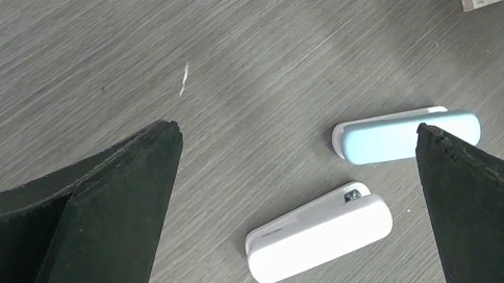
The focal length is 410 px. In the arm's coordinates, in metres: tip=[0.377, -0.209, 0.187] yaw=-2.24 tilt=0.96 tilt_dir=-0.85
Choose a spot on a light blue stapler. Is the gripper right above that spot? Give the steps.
Light blue stapler: pixel (384, 138)
Going straight down, the gripper lands at: (244, 118)
Offset right in the picture ≈ 0.096 m
Offset up in the picture ≈ -0.013 m
Picture right, in the arm's axes = (cos(yaw), sin(yaw)) = (cos(-2.24), sin(-2.24)) = (-0.620, -0.784)
Picture up, in the arm's axes = (-sin(yaw), cos(yaw)) = (0.784, -0.620)
Move = offset right × picture right + offset up × picture up = 0.096 × (-0.620, -0.784) + (-0.013) × (0.784, -0.620) = (-0.070, -0.067) m
New position = tip + move = (0.377, -0.209) + (-0.070, -0.067) = (0.307, -0.276) m
Distance to move = √((-0.070)² + (-0.067)²) = 0.097 m
Lined up (within 0.02 m)? 0.097 ≥ 0.02, so no
